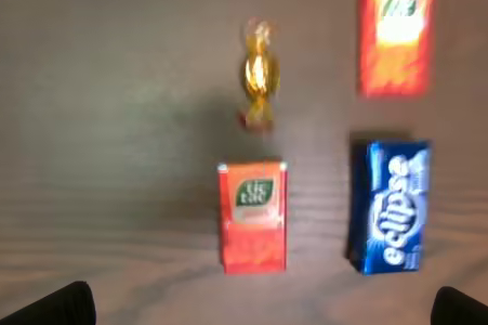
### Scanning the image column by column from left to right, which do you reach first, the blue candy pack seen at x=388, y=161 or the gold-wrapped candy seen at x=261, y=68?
the gold-wrapped candy

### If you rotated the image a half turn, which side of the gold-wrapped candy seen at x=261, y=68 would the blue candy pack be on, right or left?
left

